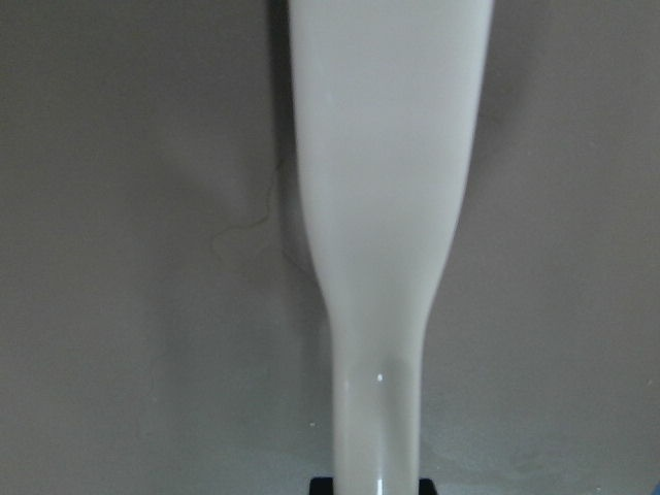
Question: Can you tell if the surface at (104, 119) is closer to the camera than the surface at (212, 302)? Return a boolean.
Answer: True

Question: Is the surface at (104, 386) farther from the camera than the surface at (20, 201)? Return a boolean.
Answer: True

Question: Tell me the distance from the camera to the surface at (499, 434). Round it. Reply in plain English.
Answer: The camera depth at the surface at (499, 434) is 24 centimetres.

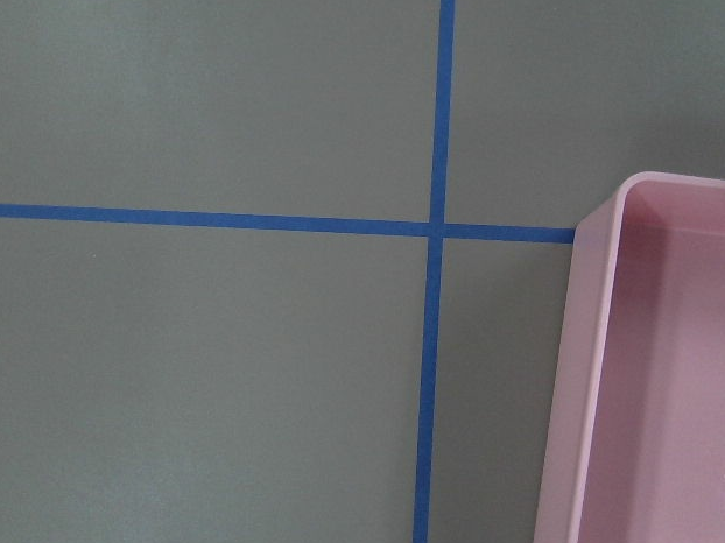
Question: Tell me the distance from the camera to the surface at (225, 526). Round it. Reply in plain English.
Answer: The camera depth at the surface at (225, 526) is 38 centimetres.

